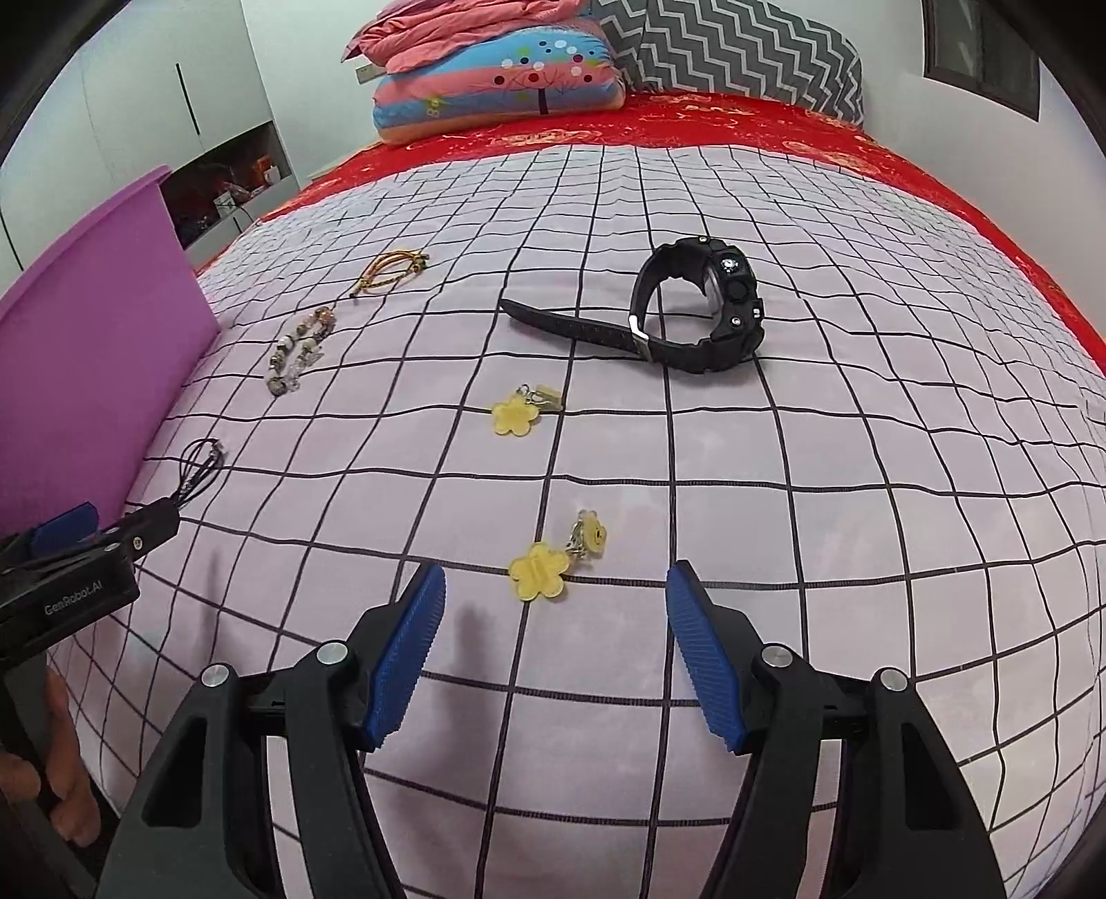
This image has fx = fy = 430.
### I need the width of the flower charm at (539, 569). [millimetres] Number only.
20

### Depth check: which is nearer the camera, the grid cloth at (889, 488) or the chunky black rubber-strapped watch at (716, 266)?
grid cloth

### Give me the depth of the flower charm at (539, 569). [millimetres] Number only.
140

